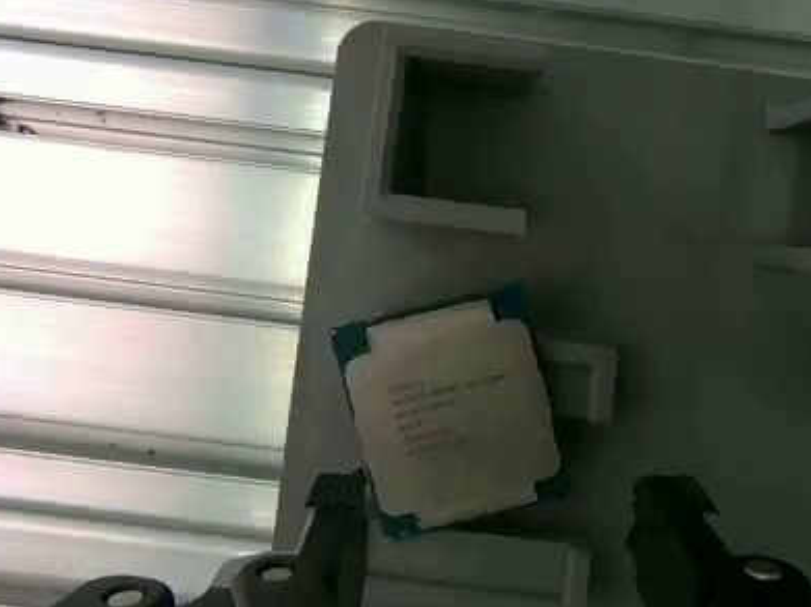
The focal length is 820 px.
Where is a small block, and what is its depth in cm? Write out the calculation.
Position in the image: (579, 384)
Endpoints: (572, 417), (580, 343)
Size in pixels = sqrt((580 - 572)**2 + (417 - 343)**2) = 74 px
Physical size ~ 1.7 cm
Distance = focal length * physical size / size in pixels = 820 * 1.7 / 74 = 18.8 cm
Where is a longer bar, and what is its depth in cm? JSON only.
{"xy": [476, 570], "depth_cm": 19.0}
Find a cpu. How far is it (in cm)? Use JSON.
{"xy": [444, 411], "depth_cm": 18.5}
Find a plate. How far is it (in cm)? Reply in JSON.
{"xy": [683, 305], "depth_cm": 20.1}
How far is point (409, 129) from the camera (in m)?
0.184
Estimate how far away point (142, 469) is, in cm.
20.5
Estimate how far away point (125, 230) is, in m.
0.207
